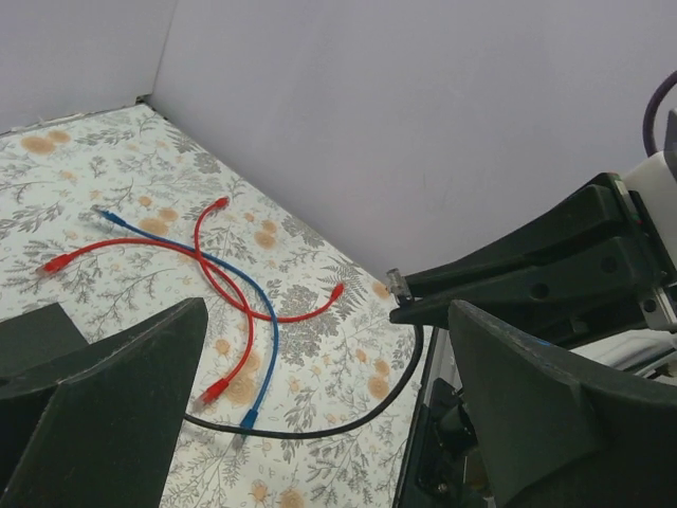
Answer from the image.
Operator: Compared with point 110,313, is point 400,22 farther from the camera? Reply YES or NO.
Robot: YES
Operator: I'd like the distance from the camera to point 37,415. I need it in centimeters. Round it.
Robot: 6
Operator: Find the depth of point 105,298. I need it in centimeters. Round it.
Robot: 48
